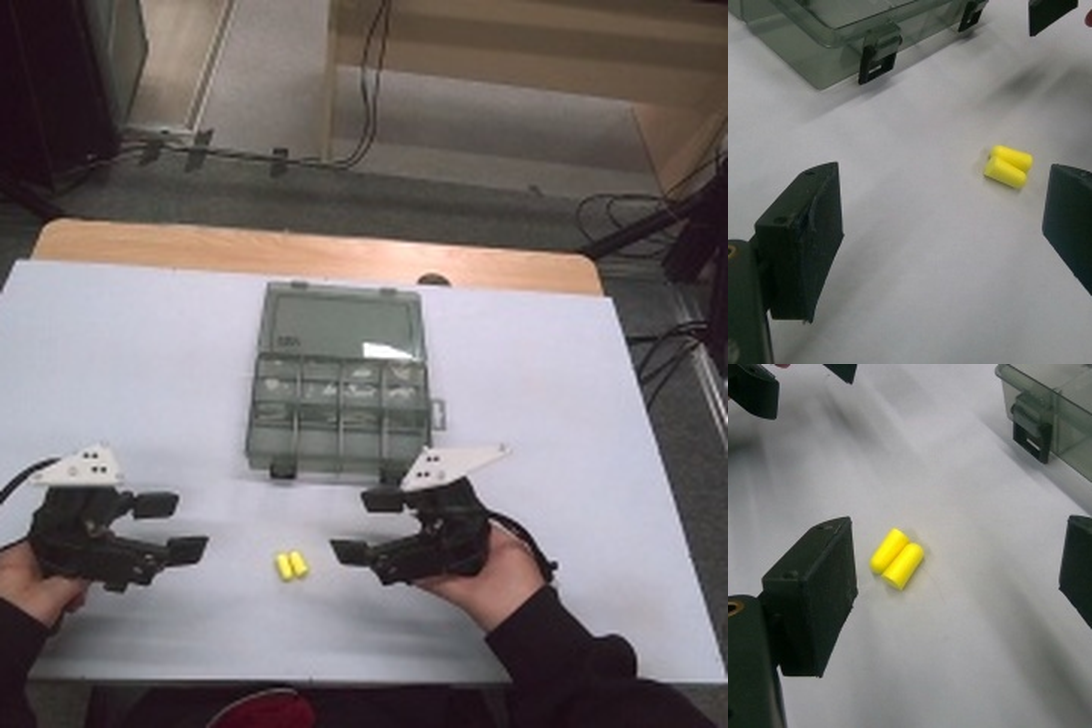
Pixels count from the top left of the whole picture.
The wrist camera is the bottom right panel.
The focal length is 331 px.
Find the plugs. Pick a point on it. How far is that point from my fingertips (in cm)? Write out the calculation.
Where the fingertips would meet: pixel (961, 565), depth ≈ 11.2 cm
Plugs: pixel (897, 560), depth ≈ 16.5 cm
Ahead = object depth − fingertip depth = 16.5 − 11.2 = 5.3 cm
Right of the fingertips ≈ -2.8 cm
Down from the fingertips ≈ 0.1 cm
Distance = √(ahead² + right² + down²) = √(5.3² + (-2.8)² + 0.1²) = 6.0 cm
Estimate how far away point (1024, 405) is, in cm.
16.6
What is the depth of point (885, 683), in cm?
14.5
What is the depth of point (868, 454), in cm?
23.4
